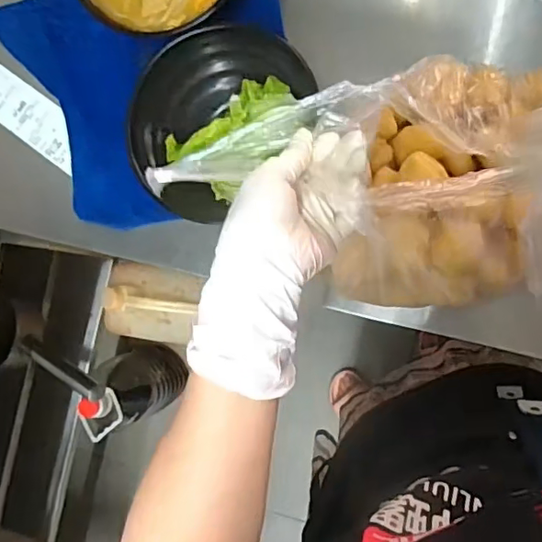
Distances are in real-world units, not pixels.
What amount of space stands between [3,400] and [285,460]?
0.62 meters

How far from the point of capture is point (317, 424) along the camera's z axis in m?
1.29

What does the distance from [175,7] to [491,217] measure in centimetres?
38.1

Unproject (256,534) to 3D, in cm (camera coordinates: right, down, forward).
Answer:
(-0.6, 16.6, 34.9)

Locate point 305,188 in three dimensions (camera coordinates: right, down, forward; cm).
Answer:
(2.7, -5.8, 37.5)

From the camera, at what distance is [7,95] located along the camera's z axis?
670 mm

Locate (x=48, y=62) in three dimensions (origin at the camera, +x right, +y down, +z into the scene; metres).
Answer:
(-0.252, -0.244, 0.660)

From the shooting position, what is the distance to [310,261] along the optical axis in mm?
340

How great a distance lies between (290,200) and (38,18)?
498mm

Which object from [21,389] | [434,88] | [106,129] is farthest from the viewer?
[21,389]

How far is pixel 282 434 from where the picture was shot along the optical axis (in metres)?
1.30

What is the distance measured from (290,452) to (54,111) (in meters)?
0.93

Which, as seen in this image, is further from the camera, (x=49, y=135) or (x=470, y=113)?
(x=49, y=135)

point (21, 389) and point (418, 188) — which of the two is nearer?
point (418, 188)

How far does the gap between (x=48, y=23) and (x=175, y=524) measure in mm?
586

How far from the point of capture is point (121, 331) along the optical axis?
44.78 inches

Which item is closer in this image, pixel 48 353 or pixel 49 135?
pixel 49 135

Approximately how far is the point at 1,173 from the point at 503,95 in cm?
71.0

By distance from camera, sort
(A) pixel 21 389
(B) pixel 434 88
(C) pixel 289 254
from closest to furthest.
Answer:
(C) pixel 289 254 → (B) pixel 434 88 → (A) pixel 21 389

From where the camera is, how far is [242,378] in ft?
1.09

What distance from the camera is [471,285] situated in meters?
0.43

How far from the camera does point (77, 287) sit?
4.186 feet

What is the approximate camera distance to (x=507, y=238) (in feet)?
1.35
